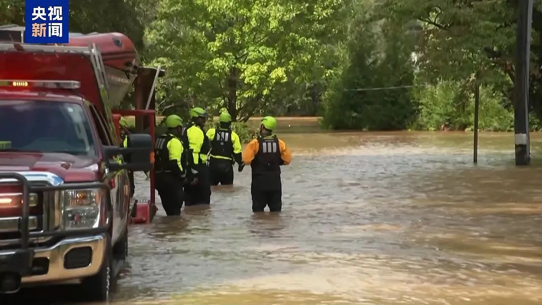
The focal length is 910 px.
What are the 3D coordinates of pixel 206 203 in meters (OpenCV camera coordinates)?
(-1.18, 0.92, 16.56)

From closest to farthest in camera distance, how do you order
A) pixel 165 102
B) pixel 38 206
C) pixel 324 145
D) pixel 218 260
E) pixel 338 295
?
pixel 38 206
pixel 338 295
pixel 218 260
pixel 324 145
pixel 165 102

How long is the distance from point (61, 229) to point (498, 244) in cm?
656

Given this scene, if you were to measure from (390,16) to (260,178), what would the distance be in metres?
13.5

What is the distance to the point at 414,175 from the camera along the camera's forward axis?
23.3 meters

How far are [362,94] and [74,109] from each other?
5661 centimetres

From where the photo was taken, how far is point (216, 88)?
48781 millimetres

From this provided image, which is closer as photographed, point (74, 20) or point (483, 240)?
point (483, 240)

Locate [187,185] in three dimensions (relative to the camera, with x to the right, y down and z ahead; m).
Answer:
(-1.47, 0.58, 16.16)

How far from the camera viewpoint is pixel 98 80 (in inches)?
382

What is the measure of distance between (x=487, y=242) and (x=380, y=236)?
146cm

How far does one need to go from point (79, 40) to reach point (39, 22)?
6.71 m

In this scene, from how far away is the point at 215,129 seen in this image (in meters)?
18.6

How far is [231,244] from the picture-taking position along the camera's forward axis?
12.0 metres

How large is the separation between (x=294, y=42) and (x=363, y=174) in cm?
2594

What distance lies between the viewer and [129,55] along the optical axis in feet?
42.5

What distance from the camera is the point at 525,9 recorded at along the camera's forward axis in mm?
23828

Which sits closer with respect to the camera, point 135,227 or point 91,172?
point 91,172

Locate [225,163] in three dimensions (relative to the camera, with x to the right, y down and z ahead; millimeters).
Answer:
(-986, 242, 19578)

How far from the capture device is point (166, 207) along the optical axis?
1490 centimetres

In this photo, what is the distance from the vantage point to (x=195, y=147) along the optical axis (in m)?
15.8

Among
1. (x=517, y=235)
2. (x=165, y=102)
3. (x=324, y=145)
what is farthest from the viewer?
(x=165, y=102)

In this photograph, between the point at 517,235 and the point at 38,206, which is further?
the point at 517,235
